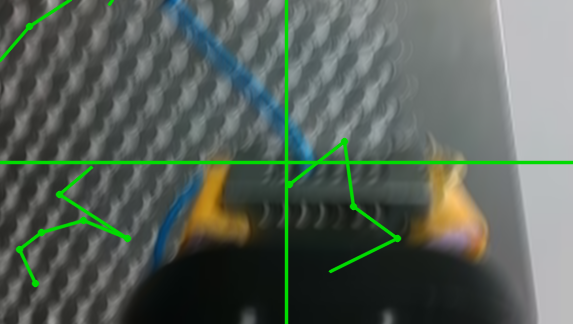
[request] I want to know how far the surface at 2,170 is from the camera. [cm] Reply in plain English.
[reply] The camera is 34.9 cm from the surface at 2,170.
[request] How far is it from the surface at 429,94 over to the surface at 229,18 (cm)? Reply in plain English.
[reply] Just about 11.7 cm.
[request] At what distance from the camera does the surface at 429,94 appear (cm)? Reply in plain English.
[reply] Estimated at 30.5 cm.
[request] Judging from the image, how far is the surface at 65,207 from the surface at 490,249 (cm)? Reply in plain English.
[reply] About 25.4 cm.
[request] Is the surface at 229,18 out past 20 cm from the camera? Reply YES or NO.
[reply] YES.
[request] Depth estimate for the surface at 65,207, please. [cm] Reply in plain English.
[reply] The depth is 35.1 cm.
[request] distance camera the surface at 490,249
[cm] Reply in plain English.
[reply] 32.4 cm from the camera.
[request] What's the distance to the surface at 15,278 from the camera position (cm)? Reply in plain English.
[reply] Approximately 36.8 cm.
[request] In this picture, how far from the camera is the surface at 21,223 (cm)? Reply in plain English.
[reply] The surface at 21,223 sits about 35.7 cm away.
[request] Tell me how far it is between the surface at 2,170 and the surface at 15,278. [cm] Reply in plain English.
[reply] Roughly 7.0 cm in a straight line.
